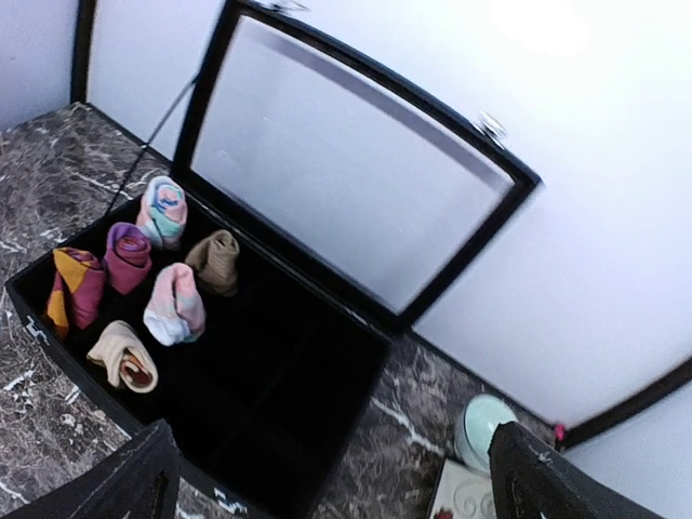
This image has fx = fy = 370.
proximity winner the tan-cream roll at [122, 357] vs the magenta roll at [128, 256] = the tan-cream roll
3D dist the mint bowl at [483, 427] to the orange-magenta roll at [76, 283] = 504 millimeters
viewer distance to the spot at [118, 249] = 320 millimeters
